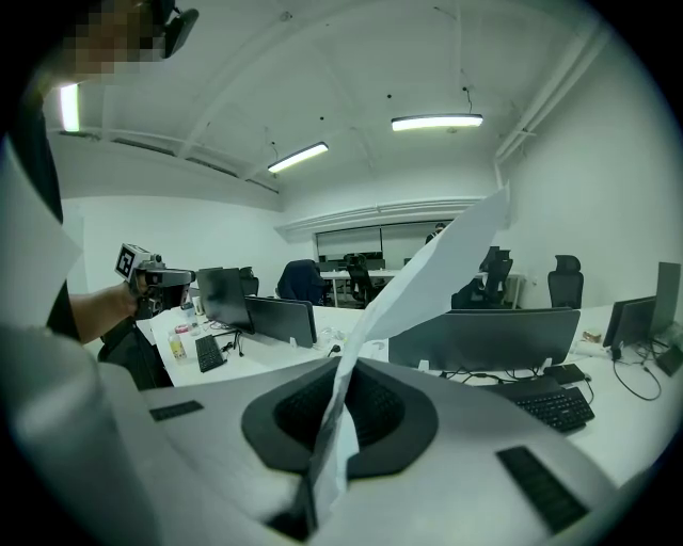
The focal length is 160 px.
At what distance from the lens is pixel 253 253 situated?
3332mm

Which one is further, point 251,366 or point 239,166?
point 239,166

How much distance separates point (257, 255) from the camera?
343.2cm

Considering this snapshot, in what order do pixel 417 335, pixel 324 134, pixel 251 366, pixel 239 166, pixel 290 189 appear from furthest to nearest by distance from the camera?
pixel 290 189, pixel 239 166, pixel 324 134, pixel 251 366, pixel 417 335

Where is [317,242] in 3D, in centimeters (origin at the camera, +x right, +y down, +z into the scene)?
(-76.8, -92.5, 437.9)

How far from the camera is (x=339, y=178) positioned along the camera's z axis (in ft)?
11.500

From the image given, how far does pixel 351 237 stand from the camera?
4012mm

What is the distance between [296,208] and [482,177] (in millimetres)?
4499

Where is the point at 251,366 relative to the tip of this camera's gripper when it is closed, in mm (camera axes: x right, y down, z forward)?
(-448, 386, 551)

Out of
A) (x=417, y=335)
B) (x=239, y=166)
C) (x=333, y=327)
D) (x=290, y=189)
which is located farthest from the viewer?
(x=290, y=189)

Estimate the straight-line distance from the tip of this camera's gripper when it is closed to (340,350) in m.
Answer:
0.681

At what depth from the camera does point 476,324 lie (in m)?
0.457

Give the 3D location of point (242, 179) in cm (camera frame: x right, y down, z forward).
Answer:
(-239.8, -225.9, 307.4)

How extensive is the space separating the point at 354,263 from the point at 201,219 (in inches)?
116.31

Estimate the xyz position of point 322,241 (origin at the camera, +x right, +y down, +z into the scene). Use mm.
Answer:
(-611, -941, 4325)

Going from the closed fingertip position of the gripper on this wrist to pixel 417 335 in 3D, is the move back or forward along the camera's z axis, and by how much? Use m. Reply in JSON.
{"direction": "forward", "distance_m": 0.443}

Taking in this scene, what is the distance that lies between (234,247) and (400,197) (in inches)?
143.66

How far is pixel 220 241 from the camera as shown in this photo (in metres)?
2.636

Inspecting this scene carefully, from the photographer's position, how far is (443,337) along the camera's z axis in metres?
0.512

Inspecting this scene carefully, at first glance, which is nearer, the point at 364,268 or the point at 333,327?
the point at 333,327

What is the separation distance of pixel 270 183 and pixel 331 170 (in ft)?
5.681

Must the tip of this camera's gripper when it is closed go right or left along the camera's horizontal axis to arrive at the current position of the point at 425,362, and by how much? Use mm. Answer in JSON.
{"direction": "right", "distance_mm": 319}

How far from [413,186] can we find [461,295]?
112.16 inches

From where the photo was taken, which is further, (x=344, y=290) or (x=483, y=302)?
(x=344, y=290)

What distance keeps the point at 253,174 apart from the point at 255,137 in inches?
39.28

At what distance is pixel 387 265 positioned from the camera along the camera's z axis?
3798mm

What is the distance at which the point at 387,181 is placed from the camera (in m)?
3.175
